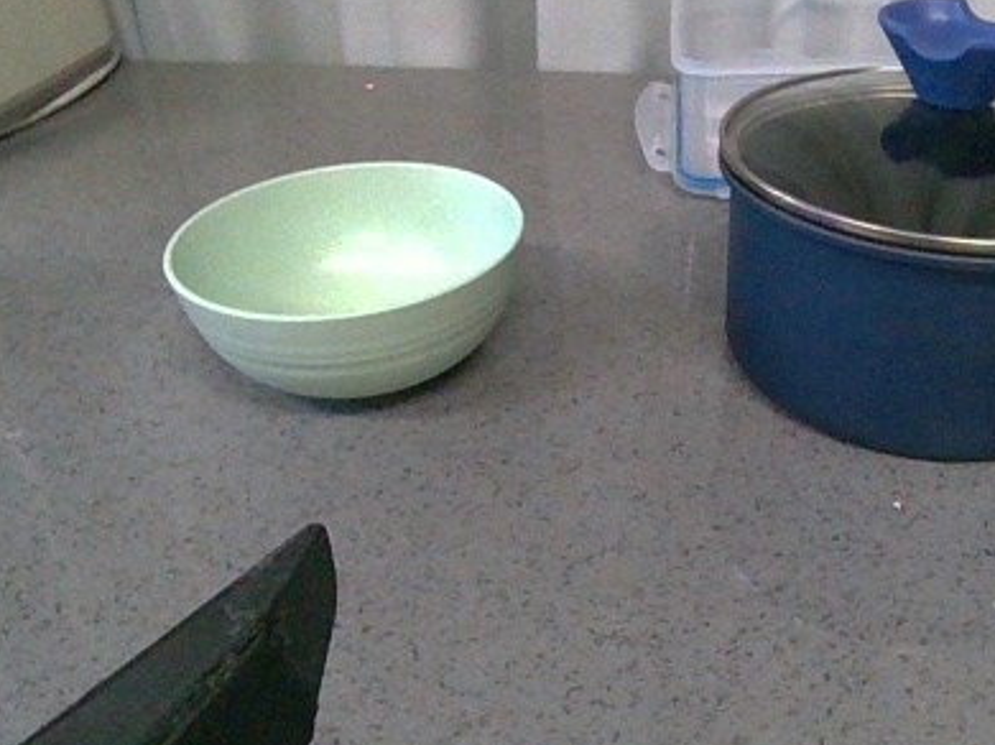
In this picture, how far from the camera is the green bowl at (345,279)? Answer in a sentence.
Seen from the camera, the green bowl at (345,279) lies at a depth of 44.7 centimetres.
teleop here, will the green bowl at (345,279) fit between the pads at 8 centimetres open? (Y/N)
N
